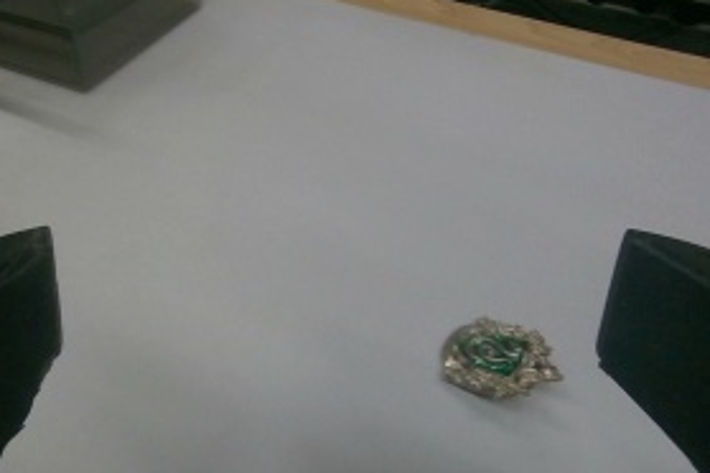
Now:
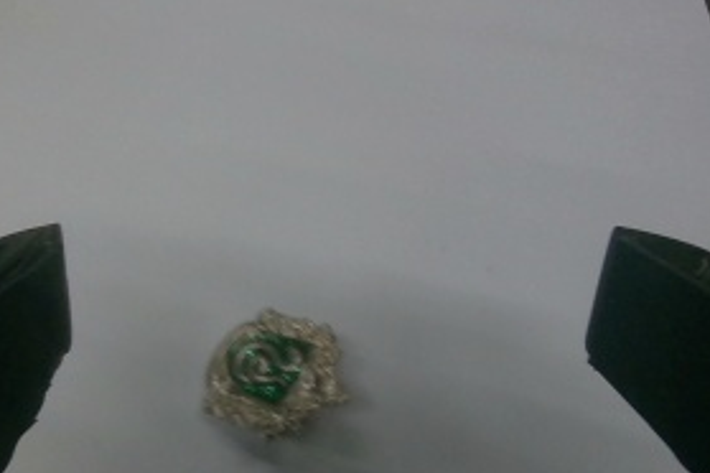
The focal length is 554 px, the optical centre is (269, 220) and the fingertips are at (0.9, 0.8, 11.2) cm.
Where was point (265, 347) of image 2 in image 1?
[489, 340]
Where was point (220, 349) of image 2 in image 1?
[450, 339]
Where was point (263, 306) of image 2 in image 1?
[478, 315]
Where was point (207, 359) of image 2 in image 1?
[440, 345]
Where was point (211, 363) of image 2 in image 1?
[444, 348]
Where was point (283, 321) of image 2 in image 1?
[498, 325]
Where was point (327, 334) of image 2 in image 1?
[536, 336]
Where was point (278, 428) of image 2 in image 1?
[510, 391]
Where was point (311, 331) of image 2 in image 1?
[524, 333]
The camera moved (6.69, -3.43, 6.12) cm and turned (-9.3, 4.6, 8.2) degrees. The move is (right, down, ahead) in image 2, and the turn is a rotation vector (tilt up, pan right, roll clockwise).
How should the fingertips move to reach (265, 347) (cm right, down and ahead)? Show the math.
Match in image 1: (489, 340)
Lens distortion: small
Corrected for the turn = (489, 340) rotated by (9.3, -4.6, -8.2) degrees = (444, 219)
Shift in x = 444 − 265 = 179 px
Pixels from centre = 444 − 269 = 175 px
Depth = (focal length × move right − pixels from centre × move ahead) ÷ shift = (554 × 6.69 − 175 × 6.12) ÷ 179 = (3706.26 − 1071) ÷ 179 = 2635.26 ÷ 179 = 14.7 cm
Right of the camera = (x − centre x) × depth ÷ focal length = (265 − 269) × 14.7 ÷ 554 = -0.1 cm
Down from the camera = (y − centre y) × depth ÷ focal length = (347 − 220) × 14.7 ÷ 554 = 3.4 cm
From the fingertips = (right, down, depth) − fingertips = (-0.1, 3.4, 14.7) − (0.9, 0.8, 11.2) = (-1.0, 2.6, 3.5) cm
Is that point where the fingertips would close? no
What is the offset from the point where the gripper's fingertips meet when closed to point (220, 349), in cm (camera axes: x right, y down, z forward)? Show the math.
Match in image 1: (450, 339)
Lens distortion: small
Corrected for the turn = (450, 339) rotated by (9.3, -4.6, -8.2) degrees = (407, 223)
Shift in x = 407 − 220 = 187 px
Pixels from centre = 407 − 269 = 138 px
Depth = (focal length × move right − pixels from centre × move ahead) ÷ shift = (554 × 6.69 − 138 × 6.12) ÷ 187 = (3706.26 − 844.56) ÷ 187 = 2861.7 ÷ 187 = 15.3 cm
Right of the camera = (x − centre x) × depth ÷ focal length = (220 − 269) × 15.3 ÷ 554 = -1.4 cm
Down from the camera = (y − centre y) × depth ÷ focal length = (349 − 220) × 15.3 ÷ 554 = 3.6 cm
From the fingertips = (right, down, depth) − fingertips = (-1.4, 3.6, 15.3) − (0.9, 0.8, 11.2) = (-2.3, 2.8, 4.1) cm
Is that point where the fingertips would close? no
